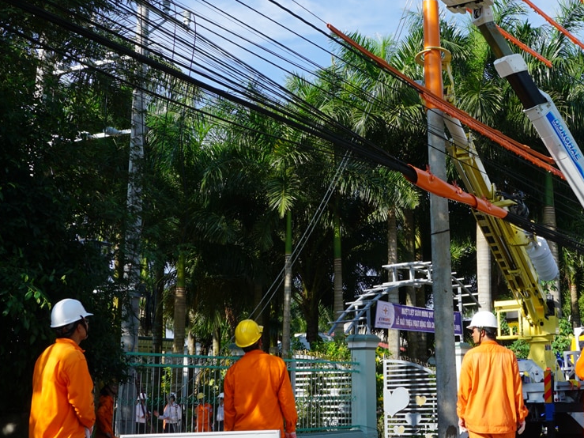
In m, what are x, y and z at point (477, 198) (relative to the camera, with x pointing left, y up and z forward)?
(-3.16, 0.34, 14.86)

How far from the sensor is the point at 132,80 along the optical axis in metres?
11.9

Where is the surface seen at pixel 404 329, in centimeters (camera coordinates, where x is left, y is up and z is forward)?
(-215, -211, 1690)

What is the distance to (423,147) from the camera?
2505cm

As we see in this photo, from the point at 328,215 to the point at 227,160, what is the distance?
4.02 meters

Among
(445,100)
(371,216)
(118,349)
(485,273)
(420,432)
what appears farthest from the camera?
(371,216)

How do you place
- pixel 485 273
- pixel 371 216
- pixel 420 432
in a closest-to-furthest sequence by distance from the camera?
1. pixel 420 432
2. pixel 485 273
3. pixel 371 216

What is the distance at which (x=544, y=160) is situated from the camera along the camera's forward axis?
15261mm

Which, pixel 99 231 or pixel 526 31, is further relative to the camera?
pixel 526 31

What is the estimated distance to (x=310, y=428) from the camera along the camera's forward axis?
1489 cm

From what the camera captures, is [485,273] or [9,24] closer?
[9,24]

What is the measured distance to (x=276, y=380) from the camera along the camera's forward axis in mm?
7870

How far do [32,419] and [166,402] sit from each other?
236 inches

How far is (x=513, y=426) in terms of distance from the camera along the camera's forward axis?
7.97 meters

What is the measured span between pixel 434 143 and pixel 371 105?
35.5 feet

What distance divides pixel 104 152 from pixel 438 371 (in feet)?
19.0

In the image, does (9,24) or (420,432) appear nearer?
(9,24)

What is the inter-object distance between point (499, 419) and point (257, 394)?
7.18ft

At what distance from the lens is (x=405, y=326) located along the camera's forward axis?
673 inches

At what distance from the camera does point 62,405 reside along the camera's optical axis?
6.52 m

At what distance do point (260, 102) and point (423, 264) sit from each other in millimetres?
11076

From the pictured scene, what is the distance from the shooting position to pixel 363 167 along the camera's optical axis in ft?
83.2

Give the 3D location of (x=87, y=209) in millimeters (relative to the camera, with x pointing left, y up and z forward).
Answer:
(2114, 100, 9515)
